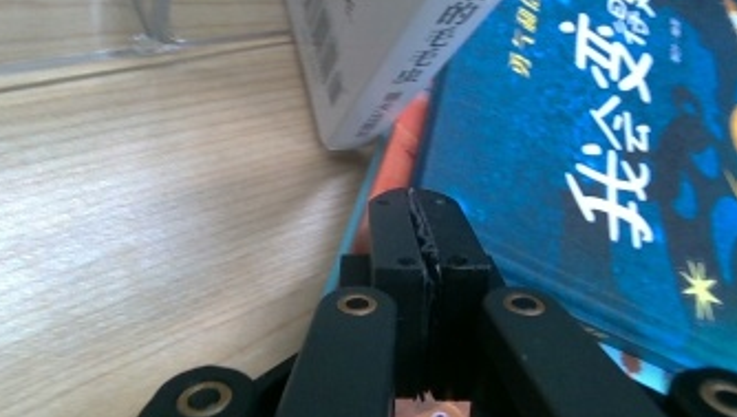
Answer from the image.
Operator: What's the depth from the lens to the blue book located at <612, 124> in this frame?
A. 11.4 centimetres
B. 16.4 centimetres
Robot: B
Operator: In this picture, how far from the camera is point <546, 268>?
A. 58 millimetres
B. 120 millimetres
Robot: B
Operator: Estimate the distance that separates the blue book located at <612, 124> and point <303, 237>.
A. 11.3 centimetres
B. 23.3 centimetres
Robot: A
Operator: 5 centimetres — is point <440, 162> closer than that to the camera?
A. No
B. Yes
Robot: A
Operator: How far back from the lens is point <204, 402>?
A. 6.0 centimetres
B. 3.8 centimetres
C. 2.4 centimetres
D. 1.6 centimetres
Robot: A
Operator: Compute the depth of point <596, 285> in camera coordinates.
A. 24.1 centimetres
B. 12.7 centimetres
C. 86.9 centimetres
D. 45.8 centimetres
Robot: B
